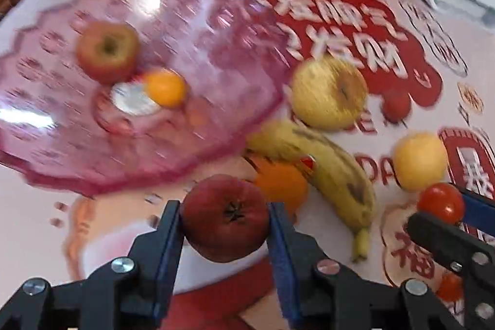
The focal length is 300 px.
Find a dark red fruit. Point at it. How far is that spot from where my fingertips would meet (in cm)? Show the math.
Where the fingertips would meet: at (219, 213), depth ≈ 13.1 cm
Dark red fruit: at (226, 225), depth ≈ 10.0 cm
Forward = object depth − fingertip depth = 10.0 − 13.1 = -3.1 cm
Right of the fingertips ≈ 0.2 cm
Down from the fingertips ≈ -0.4 cm
Straight-line distance = √(forward² + right² + down²) = √((-3.1)² + 0.2² + (-0.4)²) = 3.1 cm
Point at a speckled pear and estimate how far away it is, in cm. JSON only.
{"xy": [329, 91], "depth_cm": 22.6}
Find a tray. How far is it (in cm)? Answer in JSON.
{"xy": [67, 117], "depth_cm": 25.0}
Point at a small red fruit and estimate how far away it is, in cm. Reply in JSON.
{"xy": [396, 105], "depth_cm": 25.9}
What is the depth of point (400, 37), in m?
0.375
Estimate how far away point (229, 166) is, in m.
0.243
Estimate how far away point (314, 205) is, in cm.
22.4
